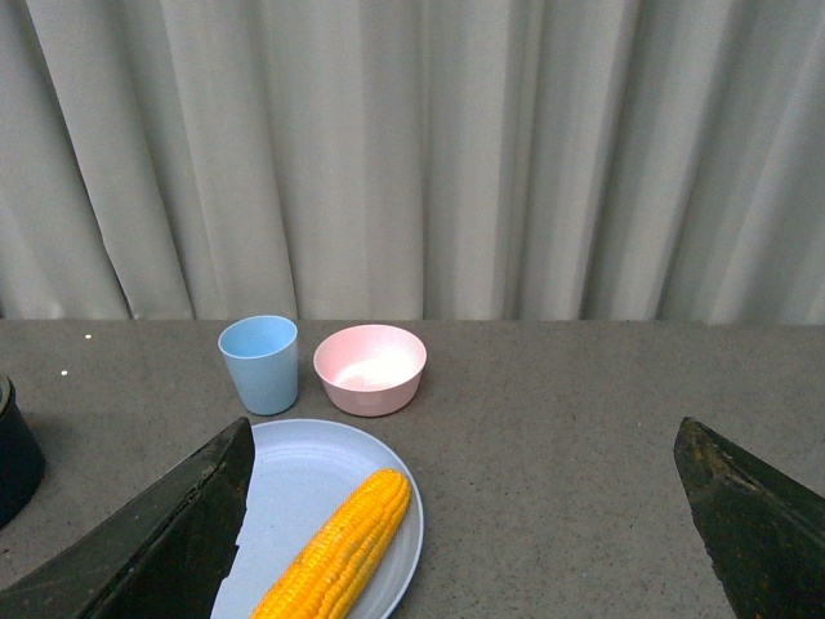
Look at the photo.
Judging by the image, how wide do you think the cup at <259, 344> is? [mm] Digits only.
68
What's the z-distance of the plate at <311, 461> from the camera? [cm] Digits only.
47.4
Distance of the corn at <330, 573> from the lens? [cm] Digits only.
33.3
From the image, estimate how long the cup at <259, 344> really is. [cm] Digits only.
10.5
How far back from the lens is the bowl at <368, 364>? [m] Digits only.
0.609
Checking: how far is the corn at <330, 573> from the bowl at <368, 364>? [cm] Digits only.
29.8
